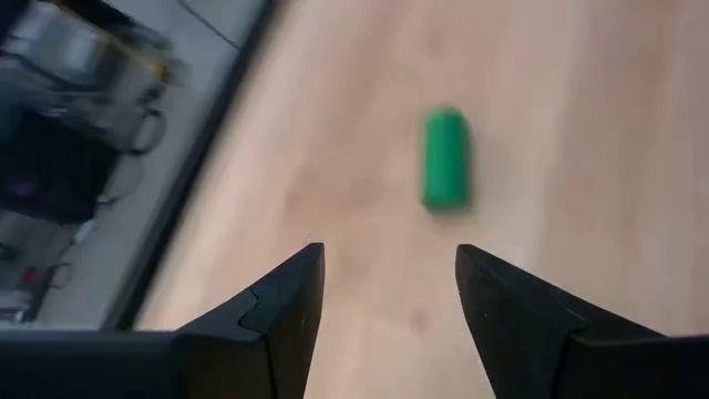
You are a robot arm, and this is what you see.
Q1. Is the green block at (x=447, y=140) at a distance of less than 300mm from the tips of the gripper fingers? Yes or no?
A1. Yes.

